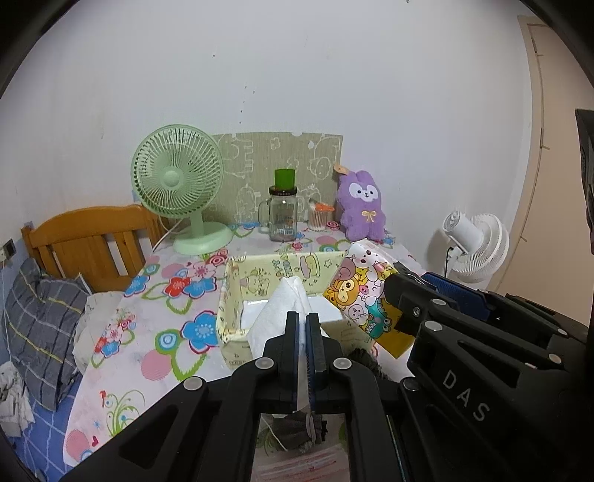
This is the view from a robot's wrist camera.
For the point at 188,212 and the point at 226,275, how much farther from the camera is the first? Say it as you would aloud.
Sixteen centimetres

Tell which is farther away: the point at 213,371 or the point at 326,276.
The point at 326,276

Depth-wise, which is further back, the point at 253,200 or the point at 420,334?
The point at 253,200

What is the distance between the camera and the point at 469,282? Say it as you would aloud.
Sixty-eight centimetres

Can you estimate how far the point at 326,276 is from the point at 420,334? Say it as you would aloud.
Thirty-two centimetres

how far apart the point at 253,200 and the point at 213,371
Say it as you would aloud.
Fifty-three centimetres

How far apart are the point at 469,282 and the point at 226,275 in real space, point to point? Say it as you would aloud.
Eighty-three centimetres

